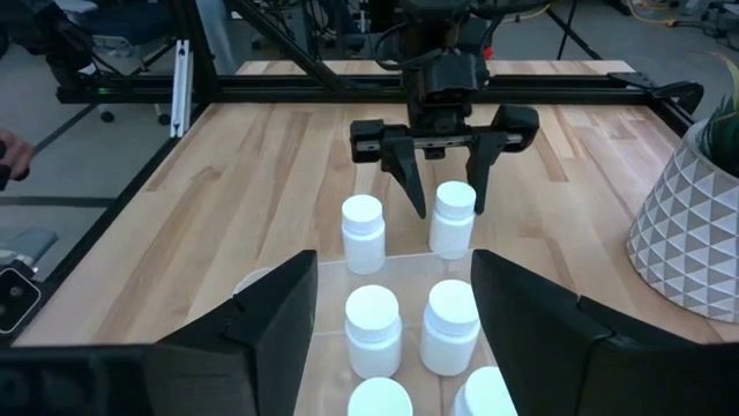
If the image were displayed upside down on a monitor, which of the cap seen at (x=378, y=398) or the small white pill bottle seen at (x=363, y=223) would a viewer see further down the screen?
the small white pill bottle

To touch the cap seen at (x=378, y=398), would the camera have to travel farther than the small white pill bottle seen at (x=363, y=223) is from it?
no

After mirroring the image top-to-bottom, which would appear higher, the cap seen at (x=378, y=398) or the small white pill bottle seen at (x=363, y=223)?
the cap

